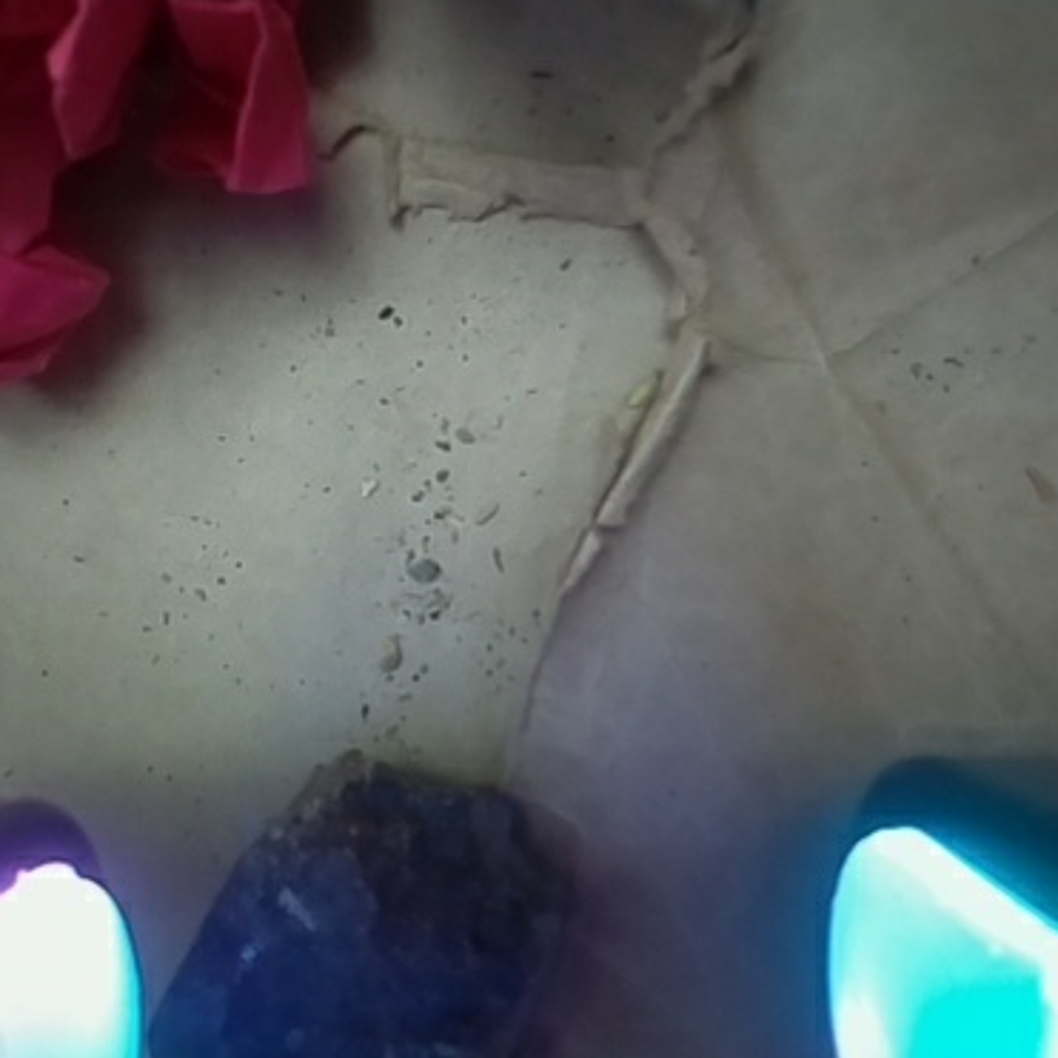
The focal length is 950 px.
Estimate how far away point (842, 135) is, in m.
0.084
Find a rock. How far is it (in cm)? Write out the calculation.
Location: (337, 1028)
Endpoints: (197, 941), (519, 1037)
Apparent size = √((519 - 197)² + (1037 - 941)²) = 336 px
Real size ≈ 2.8 cm
Depth = focal length · real size / apparent size = 950 · 2.8 / 336 = 7.9 cm
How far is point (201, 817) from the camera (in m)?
0.099
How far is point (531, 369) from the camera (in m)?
0.092
